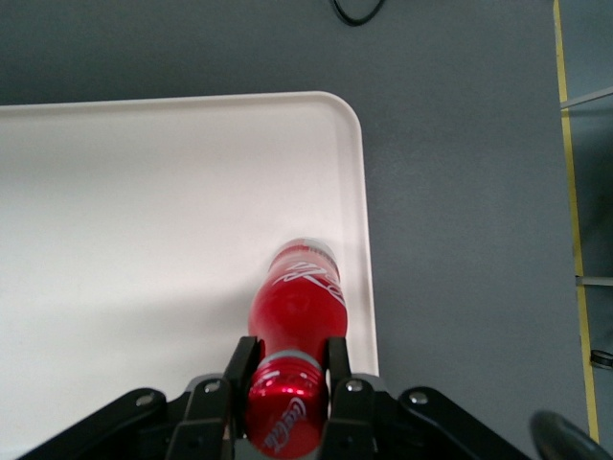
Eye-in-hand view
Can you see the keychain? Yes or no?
No.
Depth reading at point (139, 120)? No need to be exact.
11 in.
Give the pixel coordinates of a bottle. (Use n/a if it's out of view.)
(293, 321)
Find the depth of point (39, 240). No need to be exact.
11 in.
